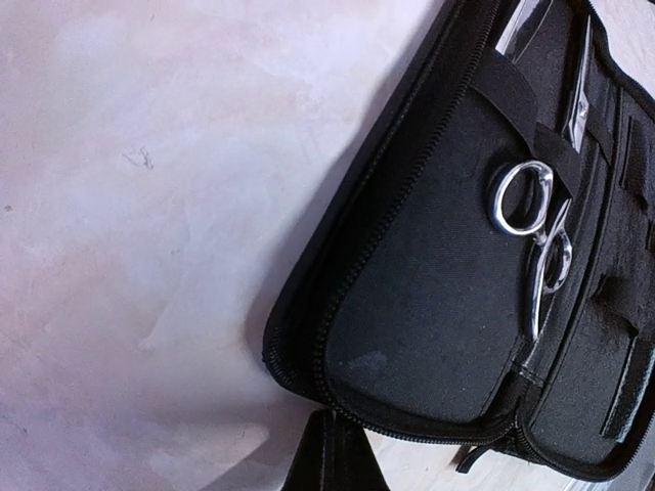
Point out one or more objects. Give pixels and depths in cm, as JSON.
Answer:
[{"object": "strap", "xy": [513, 97], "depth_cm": 10.5}, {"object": "black zip case", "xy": [430, 307], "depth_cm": 10.1}]

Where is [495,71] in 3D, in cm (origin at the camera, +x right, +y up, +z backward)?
(5.6, 5.8, -10.2)

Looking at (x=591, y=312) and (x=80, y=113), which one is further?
(x=591, y=312)

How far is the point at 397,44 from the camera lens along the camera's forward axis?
0.10 metres

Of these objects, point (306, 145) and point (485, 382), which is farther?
point (485, 382)

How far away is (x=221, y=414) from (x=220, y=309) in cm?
2.9

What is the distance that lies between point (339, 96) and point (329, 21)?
0.93 inches

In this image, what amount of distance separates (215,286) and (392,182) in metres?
0.05

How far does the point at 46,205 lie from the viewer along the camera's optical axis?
65 millimetres

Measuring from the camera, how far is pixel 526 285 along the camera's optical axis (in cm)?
11.6

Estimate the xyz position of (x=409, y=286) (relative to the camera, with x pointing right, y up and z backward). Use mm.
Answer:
(22, -11, -98)

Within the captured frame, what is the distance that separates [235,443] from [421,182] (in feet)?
0.29

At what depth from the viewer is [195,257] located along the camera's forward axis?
0.08m

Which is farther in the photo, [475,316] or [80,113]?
[475,316]

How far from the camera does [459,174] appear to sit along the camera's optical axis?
0.10 m

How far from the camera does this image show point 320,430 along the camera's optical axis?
80mm

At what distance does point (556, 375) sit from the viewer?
0.413ft

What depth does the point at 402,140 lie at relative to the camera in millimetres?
92
